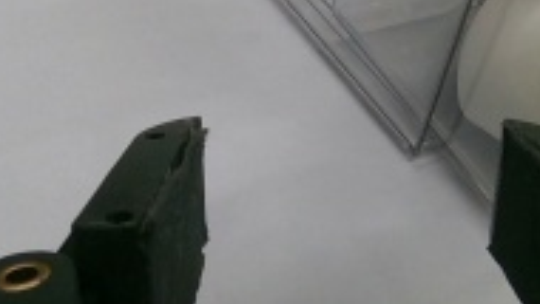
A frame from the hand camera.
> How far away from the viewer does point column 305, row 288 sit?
Looks like 14.0 cm.
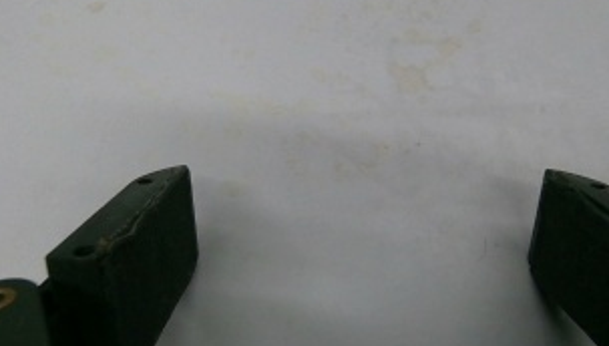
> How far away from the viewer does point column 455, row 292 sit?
Looks like 10.1 cm.
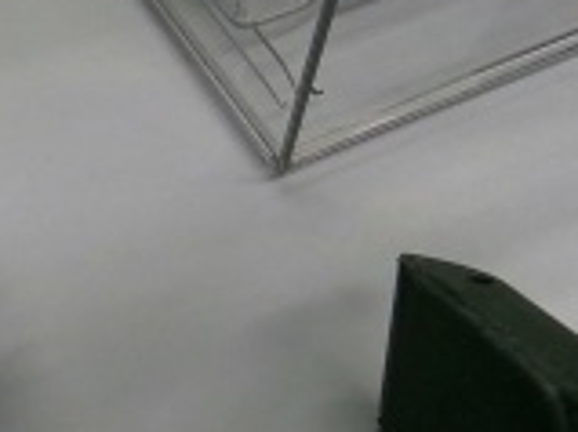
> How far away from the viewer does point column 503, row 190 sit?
Looks like 14.1 cm.
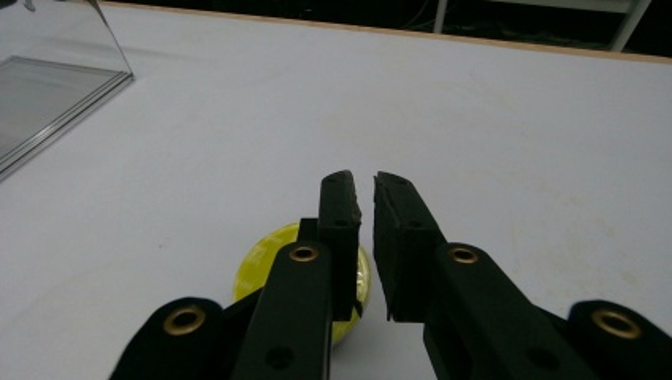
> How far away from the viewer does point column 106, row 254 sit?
Looks like 18.5 cm.
